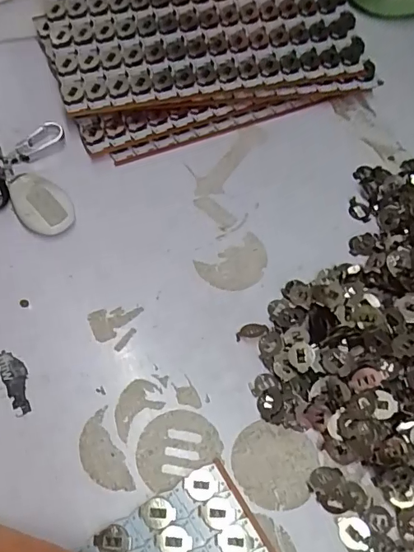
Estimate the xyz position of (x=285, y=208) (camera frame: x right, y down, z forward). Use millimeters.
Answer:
(60, -51, 387)

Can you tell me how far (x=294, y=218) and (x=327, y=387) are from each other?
139mm

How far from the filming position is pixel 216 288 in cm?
34.9

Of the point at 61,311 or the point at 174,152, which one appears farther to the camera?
the point at 174,152

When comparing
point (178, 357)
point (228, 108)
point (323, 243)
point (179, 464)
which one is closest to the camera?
point (179, 464)

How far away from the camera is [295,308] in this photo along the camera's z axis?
0.343m

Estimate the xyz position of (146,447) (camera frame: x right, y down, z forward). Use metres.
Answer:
(-0.038, 0.109, 0.292)

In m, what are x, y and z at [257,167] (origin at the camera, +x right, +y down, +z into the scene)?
(0.039, -0.085, 0.403)

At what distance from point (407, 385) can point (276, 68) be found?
270 millimetres

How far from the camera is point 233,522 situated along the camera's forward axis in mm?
269

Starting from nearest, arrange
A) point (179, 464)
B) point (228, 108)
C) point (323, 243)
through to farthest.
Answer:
1. point (179, 464)
2. point (323, 243)
3. point (228, 108)

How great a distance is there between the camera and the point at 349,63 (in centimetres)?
43.0

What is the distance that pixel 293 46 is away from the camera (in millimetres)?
429

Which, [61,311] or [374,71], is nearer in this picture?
[61,311]

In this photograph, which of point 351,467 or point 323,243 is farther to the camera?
point 323,243

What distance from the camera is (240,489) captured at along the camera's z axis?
0.286 metres

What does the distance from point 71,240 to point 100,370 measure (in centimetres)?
10.3

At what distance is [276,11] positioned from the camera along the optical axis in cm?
44.0

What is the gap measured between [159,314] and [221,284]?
51 mm

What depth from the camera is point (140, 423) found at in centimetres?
29.8

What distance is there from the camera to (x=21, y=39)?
44.4 cm

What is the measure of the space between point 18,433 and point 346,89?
0.375 metres

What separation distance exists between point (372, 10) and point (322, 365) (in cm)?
35.9
